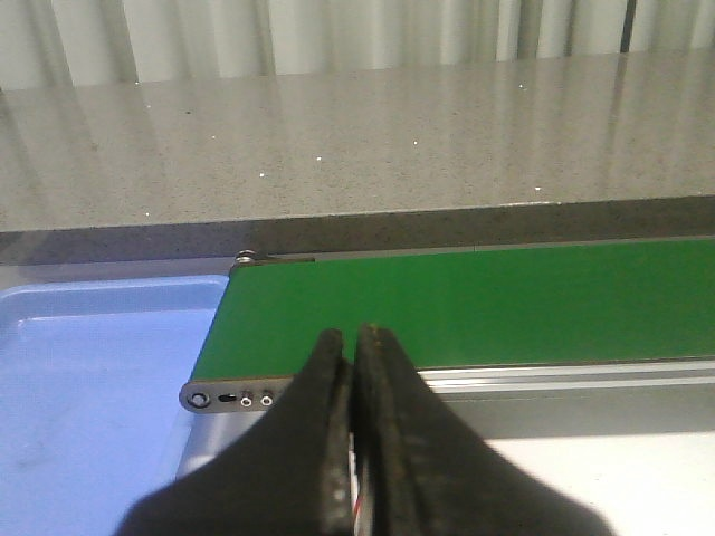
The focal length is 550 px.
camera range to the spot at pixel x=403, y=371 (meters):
0.09
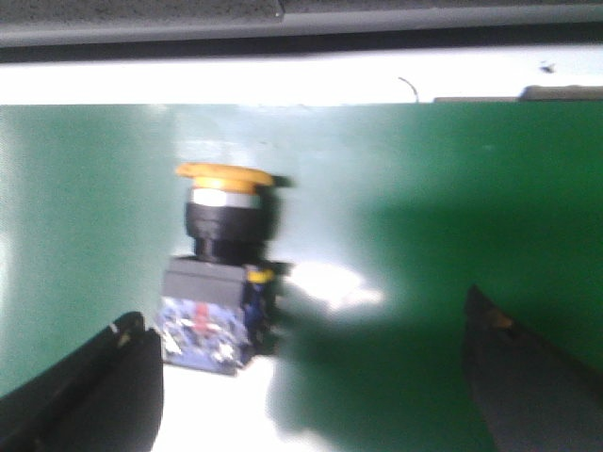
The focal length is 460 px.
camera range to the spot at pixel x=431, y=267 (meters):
0.18
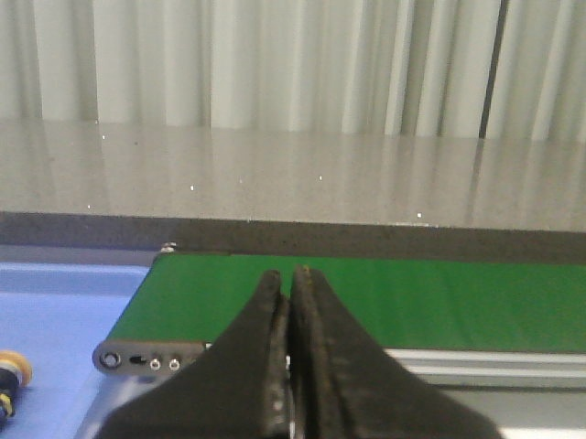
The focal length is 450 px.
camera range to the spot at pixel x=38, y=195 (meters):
0.57
